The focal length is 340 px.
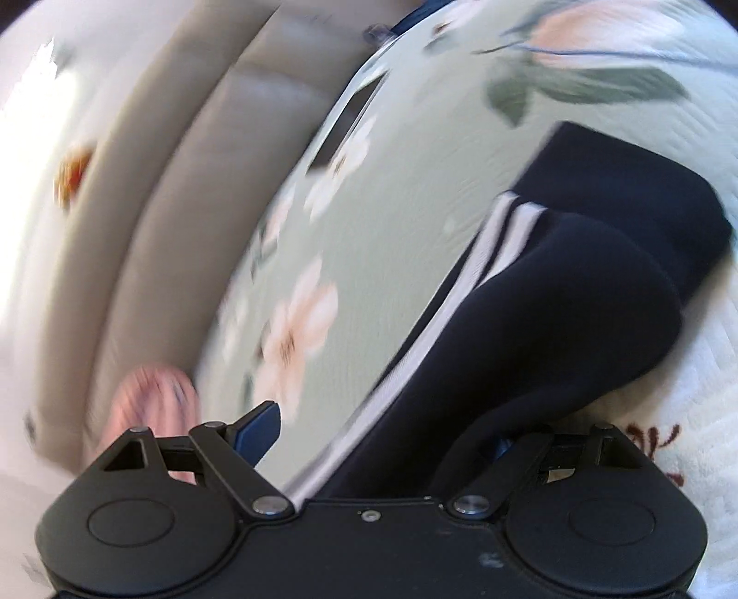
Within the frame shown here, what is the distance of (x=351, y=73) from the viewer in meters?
0.87

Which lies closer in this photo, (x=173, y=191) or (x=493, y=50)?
(x=493, y=50)

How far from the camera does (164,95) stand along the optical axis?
70.2 centimetres

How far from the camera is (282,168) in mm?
904

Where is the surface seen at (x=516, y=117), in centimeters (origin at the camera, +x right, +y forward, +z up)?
(10.0, 19.7, 14.5)

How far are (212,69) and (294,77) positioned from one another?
0.26 m

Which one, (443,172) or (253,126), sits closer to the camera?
(443,172)

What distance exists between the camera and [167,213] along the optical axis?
0.81 m

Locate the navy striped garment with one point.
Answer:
(553, 322)

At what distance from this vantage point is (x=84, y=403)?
0.83m

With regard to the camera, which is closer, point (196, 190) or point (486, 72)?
point (486, 72)

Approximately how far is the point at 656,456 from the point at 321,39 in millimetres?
1205

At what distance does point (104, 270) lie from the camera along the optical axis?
791mm

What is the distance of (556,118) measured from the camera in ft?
0.54

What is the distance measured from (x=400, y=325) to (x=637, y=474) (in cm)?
18.4

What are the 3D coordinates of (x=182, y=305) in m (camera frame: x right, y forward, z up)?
(-0.557, 0.883, 0.048)

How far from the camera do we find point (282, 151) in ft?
2.91

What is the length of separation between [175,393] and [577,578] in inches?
36.76
